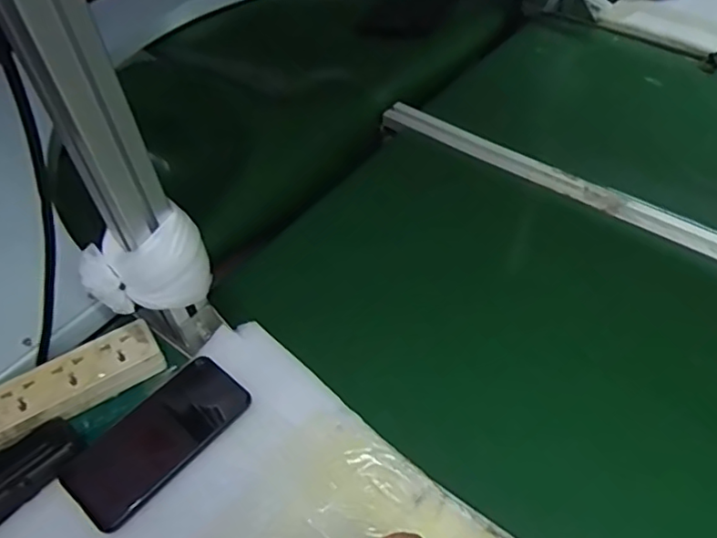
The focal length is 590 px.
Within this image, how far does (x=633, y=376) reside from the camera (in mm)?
749

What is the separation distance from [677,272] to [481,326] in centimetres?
25.1

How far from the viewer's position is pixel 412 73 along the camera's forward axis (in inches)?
36.98

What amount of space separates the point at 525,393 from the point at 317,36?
65.3 cm

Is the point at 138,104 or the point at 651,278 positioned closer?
the point at 651,278

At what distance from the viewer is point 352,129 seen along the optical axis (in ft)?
2.86

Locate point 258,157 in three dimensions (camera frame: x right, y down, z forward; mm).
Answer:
(-139, -156, 835)

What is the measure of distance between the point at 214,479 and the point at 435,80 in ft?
2.25

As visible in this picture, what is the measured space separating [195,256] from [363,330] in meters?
0.30

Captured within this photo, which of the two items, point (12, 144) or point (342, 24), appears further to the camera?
point (342, 24)

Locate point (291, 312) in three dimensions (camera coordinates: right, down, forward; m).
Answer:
(-0.082, 0.053, 0.729)

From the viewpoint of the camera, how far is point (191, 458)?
1.723ft

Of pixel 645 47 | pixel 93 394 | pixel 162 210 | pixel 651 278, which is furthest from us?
pixel 645 47

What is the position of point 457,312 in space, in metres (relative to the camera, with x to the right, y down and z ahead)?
(0.131, 0.057, 0.775)

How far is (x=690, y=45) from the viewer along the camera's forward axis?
0.96m

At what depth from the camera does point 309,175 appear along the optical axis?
815 mm

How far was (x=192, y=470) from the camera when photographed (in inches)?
20.58

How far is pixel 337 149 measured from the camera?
850 mm

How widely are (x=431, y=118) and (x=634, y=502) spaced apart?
59.0 centimetres

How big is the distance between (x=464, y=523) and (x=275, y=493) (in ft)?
0.53

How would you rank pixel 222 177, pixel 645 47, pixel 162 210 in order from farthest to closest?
1. pixel 645 47
2. pixel 222 177
3. pixel 162 210

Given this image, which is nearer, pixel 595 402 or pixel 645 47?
pixel 595 402

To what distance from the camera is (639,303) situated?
739mm
